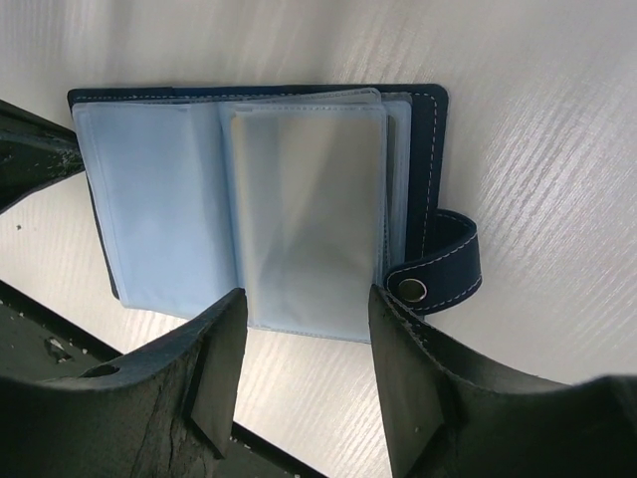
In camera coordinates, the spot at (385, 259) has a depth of 14 centimeters.
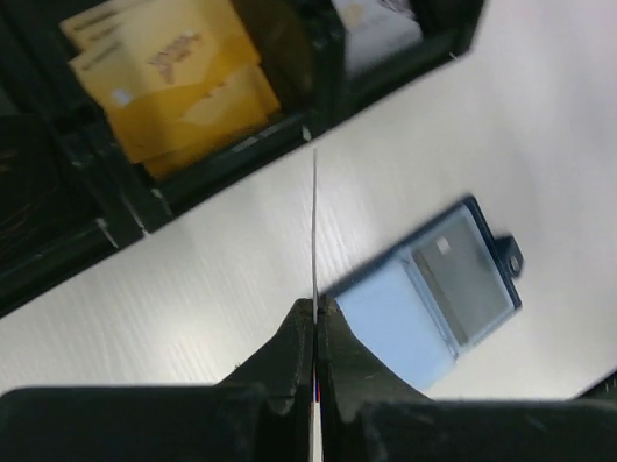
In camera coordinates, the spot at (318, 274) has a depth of 31 centimeters.
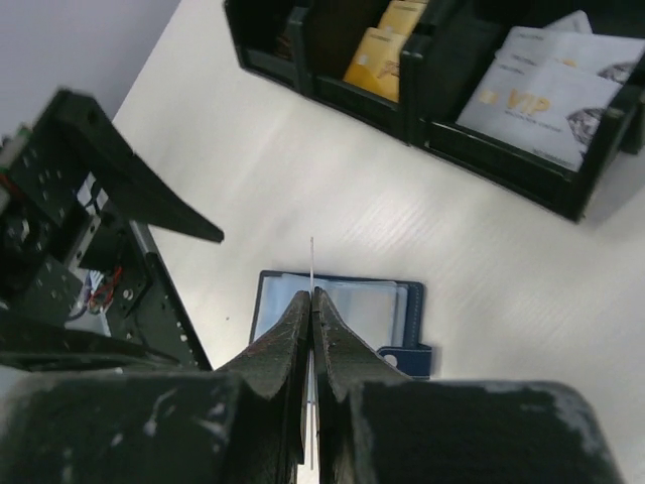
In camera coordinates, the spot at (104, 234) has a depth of 52 centimeters.
